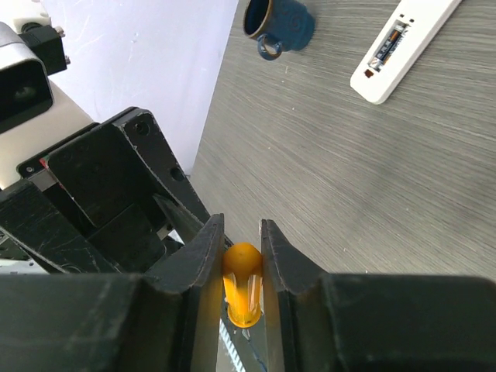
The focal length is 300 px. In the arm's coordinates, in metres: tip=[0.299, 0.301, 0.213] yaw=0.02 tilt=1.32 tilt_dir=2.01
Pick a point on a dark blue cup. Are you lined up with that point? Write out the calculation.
Dark blue cup: pixel (281, 25)
Going straight down, the gripper lands at: (441, 235)
Error right in the image ≈ -0.125 m
Error up in the image ≈ 0.261 m
Image right, in the arm's axes = (cos(yaw), sin(yaw)) = (cos(0.02), sin(0.02)) = (1.000, 0.020)
Image up, in the arm's axes = (-sin(yaw), cos(yaw)) = (-0.020, 1.000)
Move = error right · image right + error up · image up = -0.125 · (1.000, 0.020) + 0.261 · (-0.020, 1.000) = (-0.130, 0.259) m
New position = tip + move = (0.299, 0.301) + (-0.130, 0.259) = (0.169, 0.560) m
Length of the move = √((-0.130)² + 0.259²) = 0.290 m
Lined up (within 0.02 m)? 0.290 ≥ 0.02, so no
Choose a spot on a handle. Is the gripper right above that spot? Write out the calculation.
Handle: pixel (267, 56)
Going straight down, the gripper lands at: (441, 235)
Error right in the image ≈ -0.152 m
Error up in the image ≈ 0.233 m
Image right, in the arm's axes = (cos(yaw), sin(yaw)) = (cos(0.02), sin(0.02)) = (1.000, 0.020)
Image up, in the arm's axes = (-sin(yaw), cos(yaw)) = (-0.020, 1.000)
Move = error right · image right + error up · image up = -0.152 · (1.000, 0.020) + 0.233 · (-0.020, 1.000) = (-0.157, 0.230) m
New position = tip + move = (0.299, 0.301) + (-0.157, 0.230) = (0.142, 0.531) m
Length of the move = √((-0.157)² + 0.230²) = 0.278 m
Lined up (within 0.02 m)? 0.278 ≥ 0.02, so no
